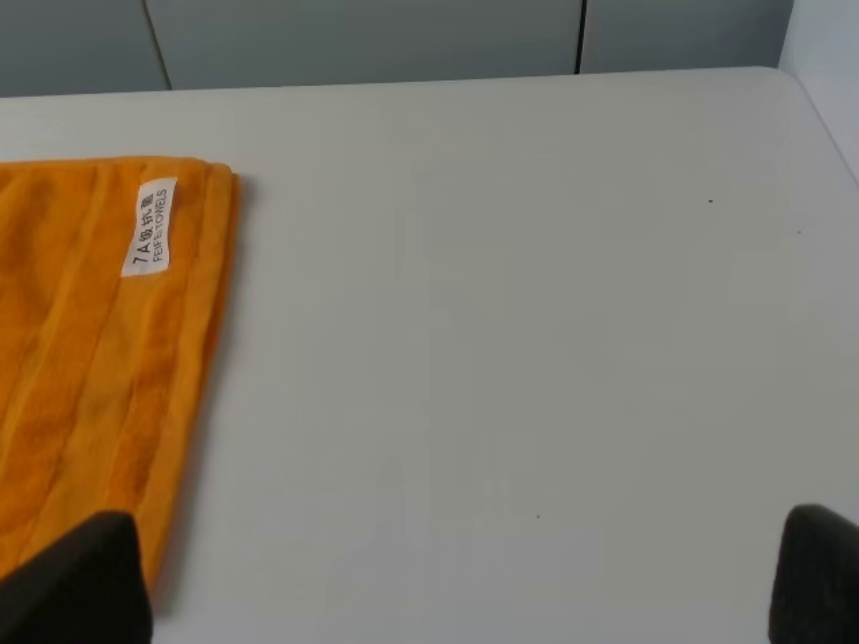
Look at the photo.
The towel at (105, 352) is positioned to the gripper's left.
